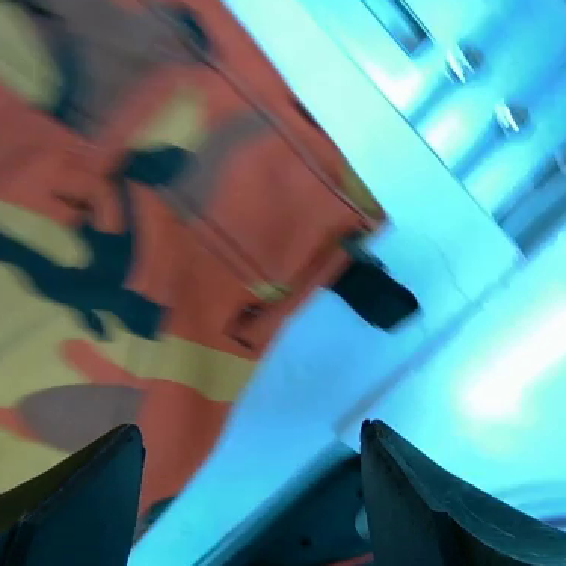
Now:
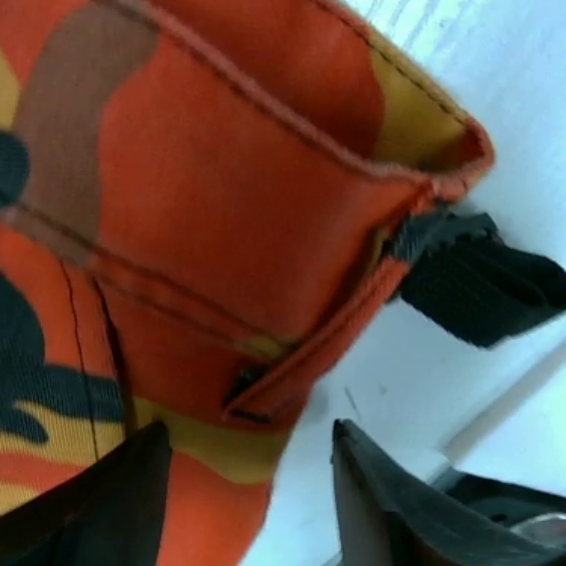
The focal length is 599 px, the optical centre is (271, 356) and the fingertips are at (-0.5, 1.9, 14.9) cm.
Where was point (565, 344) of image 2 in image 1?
[413, 357]
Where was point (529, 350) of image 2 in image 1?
[394, 357]
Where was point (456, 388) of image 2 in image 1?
[350, 376]
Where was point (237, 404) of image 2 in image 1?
[236, 331]
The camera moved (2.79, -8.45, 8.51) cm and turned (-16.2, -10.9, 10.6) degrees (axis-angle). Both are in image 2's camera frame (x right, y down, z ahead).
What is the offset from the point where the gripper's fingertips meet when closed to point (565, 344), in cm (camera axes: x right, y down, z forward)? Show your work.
In image 1: (413, 357)
Lens distortion: small
Without the rotation = (413, 357) rotated by (16.2, 10.9, -10.6) degrees = (532, 136)
Disparity in y = 136 - 344 = -208 px
Pixels from centre = 136 - 356 = -220 px
Depth = (focal length * move down - pixels from centre * move ahead) / disparity = (599 * (-8.45) - (-220) * 8.51) / (-208) = (-5061.55 - (-1872.2)) / (-208) = -3189.35 / (-208) = 15.3 cm
Right of the camera = (x - centre x) * depth / focal length = (565 - 271) * 15.3 / 599 = 7.5 cm
Down from the camera = (y - centre y) * depth / focal length = (344 - 356) * 15.3 / 599 = -0.3 cm
Offset = (right, down, depth) - fingertips = (7.5, -0.3, 15.3) - (-0.5, 1.9, 14.9) = (8.0, -2.2, 0.4) cm
Between the fingers? no
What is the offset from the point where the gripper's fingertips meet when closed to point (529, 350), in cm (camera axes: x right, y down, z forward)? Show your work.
In image 1: (394, 357)
Lens distortion: small
Without the rotation = (394, 357) rotated by (16.2, 10.9, -10.6) degrees = (510, 141)
Disparity in y = 141 - 350 = -209 px
Pixels from centre = 141 - 356 = -215 px
Depth = (focal length * move down - pixels from centre * move ahead) / disparity = (599 * (-8.45) - (-215) * 8.51) / (-209) = (-5061.55 - (-1829.65)) / (-209) = -3231.9 / (-209) = 15.5 cm
Right of the camera = (x - centre x) * depth / focal length = (529 - 271) * 15.5 / 599 = 6.7 cm
Down from the camera = (y - centre y) * depth / focal length = (350 - 356) * 15.5 / 599 = -0.2 cm
Offset = (right, down, depth) - fingertips = (6.7, -0.2, 15.5) - (-0.5, 1.9, 14.9) = (7.2, -2.1, 0.6) cm
Between the fingers? no
